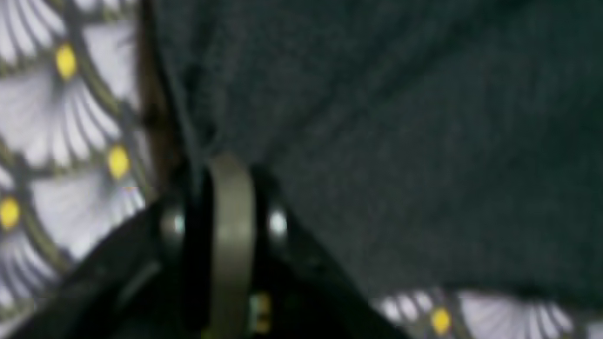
distance from camera to the shirt at (471, 83) - 13.6 cm.
pixel (476, 124) to the shirt at (471, 83) straight line - 1.1 cm.
pixel (100, 23) camera depth - 11.0 cm.
sensor-to-pixel (475, 143) distance - 13.5 cm.
